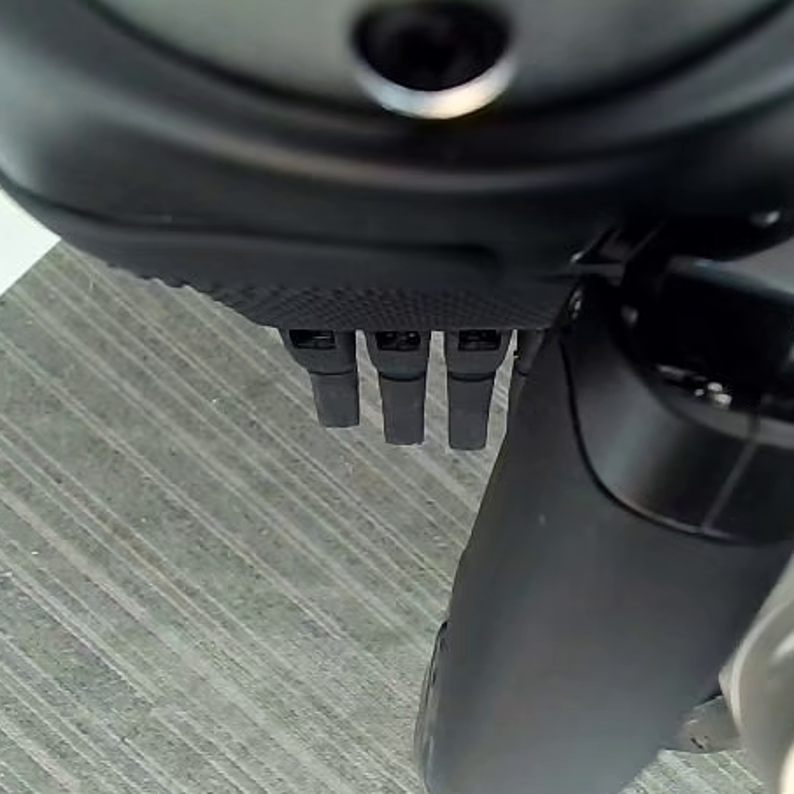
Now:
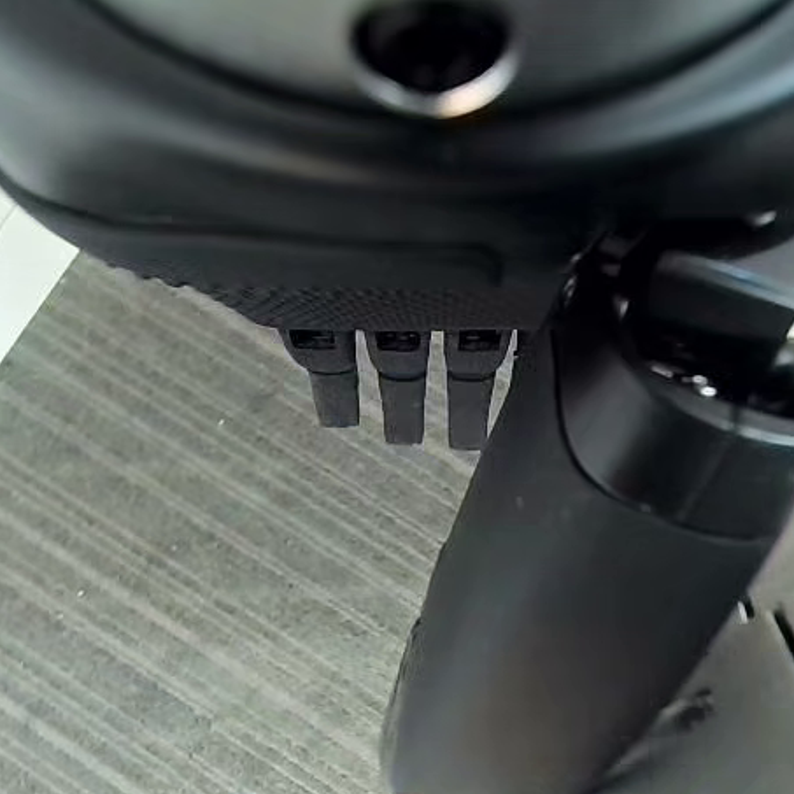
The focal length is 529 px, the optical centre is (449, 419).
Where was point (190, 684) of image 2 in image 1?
[135, 664]
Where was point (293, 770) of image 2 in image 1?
[229, 767]
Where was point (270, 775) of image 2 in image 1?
[205, 770]
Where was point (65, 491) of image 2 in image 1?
[38, 445]
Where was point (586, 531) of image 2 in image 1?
on the gripper
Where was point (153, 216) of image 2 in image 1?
on the gripper
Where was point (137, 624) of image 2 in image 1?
[90, 594]
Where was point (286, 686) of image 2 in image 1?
[236, 679]
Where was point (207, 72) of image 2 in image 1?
on the gripper
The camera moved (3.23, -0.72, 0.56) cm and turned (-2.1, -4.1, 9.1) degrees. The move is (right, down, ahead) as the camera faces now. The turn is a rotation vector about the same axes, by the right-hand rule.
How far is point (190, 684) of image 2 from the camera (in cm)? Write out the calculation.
In image 1: (135, 664)
Lens distortion: small
Corrected for the turn = (135, 664) rotated by (2.1, 4.1, -9.1) degrees = (227, 674)
Parallax in x = 227 - 190 = 37 px
Pixels from centre = 227 - 449 = -222 px
Depth = (focal length · move right - pixels from centre · move ahead) / parallax = (529 · 3.23 - (-222) · 0.56) / 37 = (1708.67 - (-124.32)) / 37 = 1832.99 / 37 = 49.5 cm
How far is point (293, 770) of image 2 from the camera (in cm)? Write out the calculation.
In image 1: (229, 767)
Lens distortion: small
Corrected for the turn = (229, 767) rotated by (2.1, 4.1, -9.1) degrees = (330, 758)
Parallax in x = 330 - 293 = 37 px
Pixels from centre = 330 - 449 = -119 px
Depth = (focal length · move right - pixels from centre · move ahead) / parallax = (529 · 3.23 - (-119) · 0.56) / 37 = (1708.67 - (-66.64)) / 37 = 1775.31 / 37 = 48.0 cm
